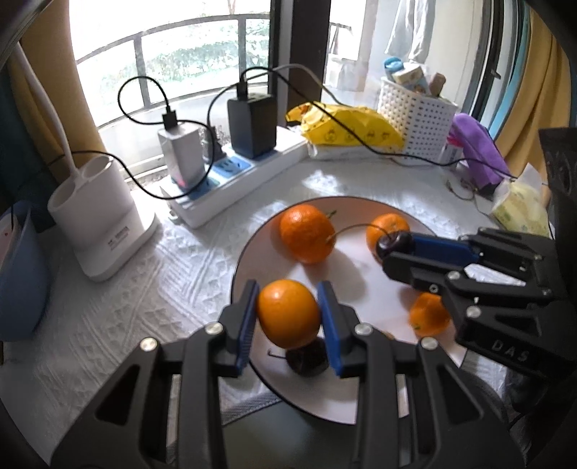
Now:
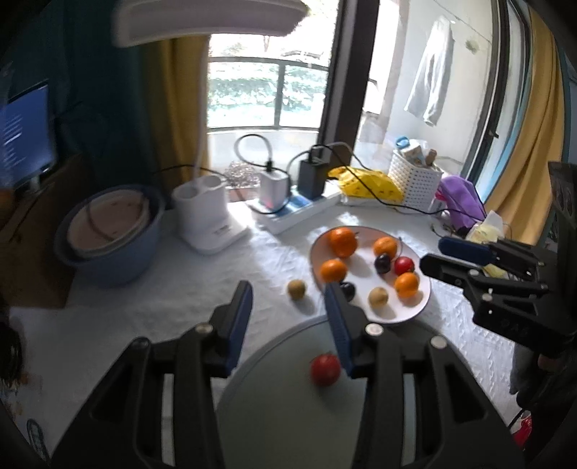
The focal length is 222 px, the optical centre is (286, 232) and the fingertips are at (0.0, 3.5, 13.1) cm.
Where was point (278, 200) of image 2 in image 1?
[192, 170]
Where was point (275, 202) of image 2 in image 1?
[187, 174]
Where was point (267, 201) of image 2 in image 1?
[177, 175]
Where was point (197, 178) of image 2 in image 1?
[79, 167]
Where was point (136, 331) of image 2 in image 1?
[48, 398]
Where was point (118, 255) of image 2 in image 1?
out of view
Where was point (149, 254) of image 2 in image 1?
[37, 292]
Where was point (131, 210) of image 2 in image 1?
[6, 241]
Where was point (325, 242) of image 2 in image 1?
[273, 237]
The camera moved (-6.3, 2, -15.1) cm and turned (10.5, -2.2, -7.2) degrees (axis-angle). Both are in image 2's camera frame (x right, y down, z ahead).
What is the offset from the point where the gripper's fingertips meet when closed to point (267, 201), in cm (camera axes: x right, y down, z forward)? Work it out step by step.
Match in image 1: (177, 175)
Lens distortion: too large to triangulate
Depth by eye ≈ 35.5 cm
Right of the camera ≈ -3.1 cm
Down from the camera ≈ -5.2 cm
From the fingertips = (right, down, depth) - fingertips = (-3.1, -5.2, 35.5) - (0.0, 3.5, 13.1) = (-3.1, -8.7, 22.4) cm
Between the fingers? no
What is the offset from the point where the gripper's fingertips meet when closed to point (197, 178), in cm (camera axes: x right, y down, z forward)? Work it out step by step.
Match in image 1: (79, 167)
Lens distortion: too large to triangulate
Depth by eye ≈ 30.3 cm
Right of the camera ≈ -13.2 cm
Down from the camera ≈ -8.1 cm
From the fingertips = (right, down, depth) - fingertips = (-13.2, -8.1, 30.3) - (0.0, 3.5, 13.1) = (-13.2, -11.6, 17.2) cm
Between the fingers? no
